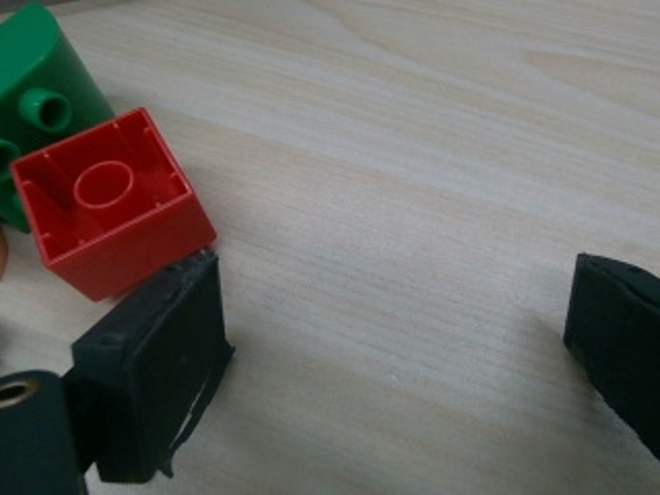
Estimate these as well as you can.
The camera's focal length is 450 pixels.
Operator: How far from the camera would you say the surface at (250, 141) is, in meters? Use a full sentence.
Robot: Along the camera's viewing axis, the surface at (250, 141) is 0.135 meters out.
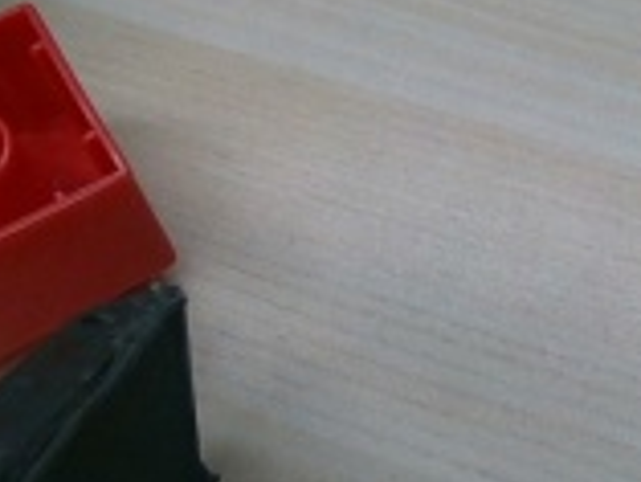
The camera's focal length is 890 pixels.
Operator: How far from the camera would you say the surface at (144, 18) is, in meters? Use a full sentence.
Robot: Along the camera's viewing axis, the surface at (144, 18) is 0.147 meters out.
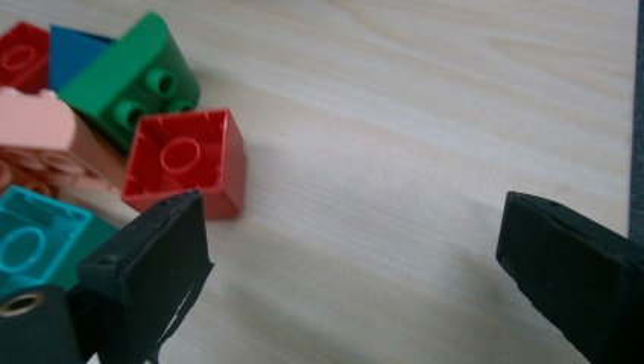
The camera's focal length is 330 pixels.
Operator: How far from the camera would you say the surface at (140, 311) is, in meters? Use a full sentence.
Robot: Along the camera's viewing axis, the surface at (140, 311) is 0.060 meters out.
